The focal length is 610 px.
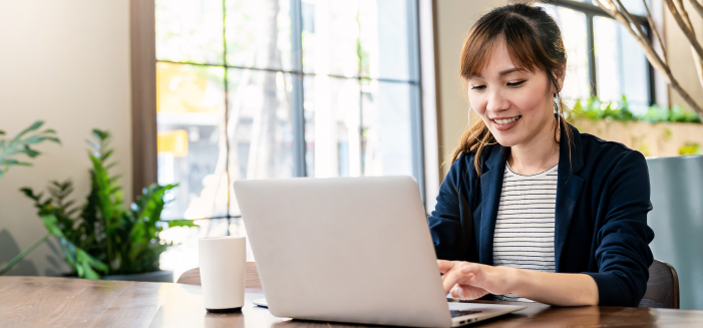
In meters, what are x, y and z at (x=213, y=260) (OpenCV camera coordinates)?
(-0.21, 0.15, 0.93)

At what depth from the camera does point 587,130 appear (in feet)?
16.1

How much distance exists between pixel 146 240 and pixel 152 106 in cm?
79

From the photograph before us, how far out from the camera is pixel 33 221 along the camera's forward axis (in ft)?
8.66

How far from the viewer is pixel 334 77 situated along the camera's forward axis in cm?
397

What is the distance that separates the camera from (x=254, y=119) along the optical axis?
11.9 feet

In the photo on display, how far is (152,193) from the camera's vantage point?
2560 mm

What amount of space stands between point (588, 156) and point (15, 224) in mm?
2349

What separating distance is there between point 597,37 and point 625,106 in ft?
2.30

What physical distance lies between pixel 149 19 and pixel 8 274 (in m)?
1.36

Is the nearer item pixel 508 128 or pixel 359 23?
pixel 508 128

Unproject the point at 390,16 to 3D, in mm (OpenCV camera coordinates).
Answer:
(277, -1043, 4309)

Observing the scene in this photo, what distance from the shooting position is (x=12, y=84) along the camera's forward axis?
8.60 ft

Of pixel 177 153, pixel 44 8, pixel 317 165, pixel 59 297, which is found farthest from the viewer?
pixel 317 165

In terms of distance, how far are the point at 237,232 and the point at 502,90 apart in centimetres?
248

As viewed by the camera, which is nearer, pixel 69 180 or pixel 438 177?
pixel 69 180

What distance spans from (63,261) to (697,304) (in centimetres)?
249

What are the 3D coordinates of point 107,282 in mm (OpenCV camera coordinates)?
(-541, 263, 1343)

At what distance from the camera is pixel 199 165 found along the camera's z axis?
338cm

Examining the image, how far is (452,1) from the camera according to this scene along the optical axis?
4.37m

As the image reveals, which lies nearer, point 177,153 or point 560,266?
point 560,266

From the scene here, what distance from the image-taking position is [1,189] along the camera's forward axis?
2.56 metres

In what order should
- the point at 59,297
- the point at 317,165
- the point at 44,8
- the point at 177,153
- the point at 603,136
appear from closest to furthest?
the point at 59,297 → the point at 44,8 → the point at 177,153 → the point at 317,165 → the point at 603,136
